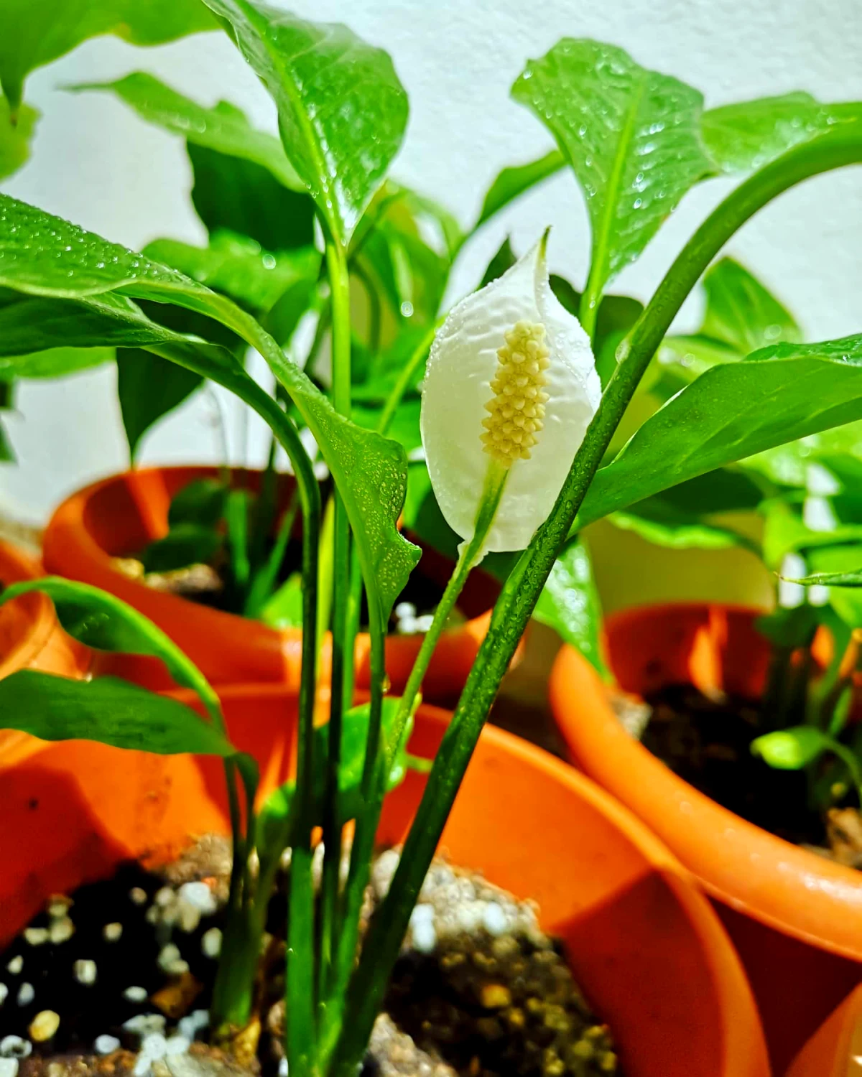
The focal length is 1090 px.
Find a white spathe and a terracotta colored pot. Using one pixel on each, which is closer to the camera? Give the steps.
White spathe: at (473, 391), depth ~ 24.3 cm
Terracotta colored pot: at (222, 632), depth ~ 40.4 cm
Comparison: 24.3 < 40.4
Answer: white spathe
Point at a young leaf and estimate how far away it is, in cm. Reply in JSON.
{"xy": [618, 143], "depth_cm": 28.7}
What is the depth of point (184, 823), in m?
0.36
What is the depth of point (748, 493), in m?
0.46
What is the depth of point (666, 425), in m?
0.23
